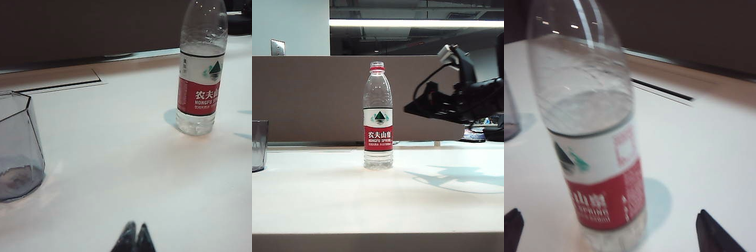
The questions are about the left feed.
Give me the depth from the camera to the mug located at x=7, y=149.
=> About 25 cm.
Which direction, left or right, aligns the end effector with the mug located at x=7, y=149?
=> Left.
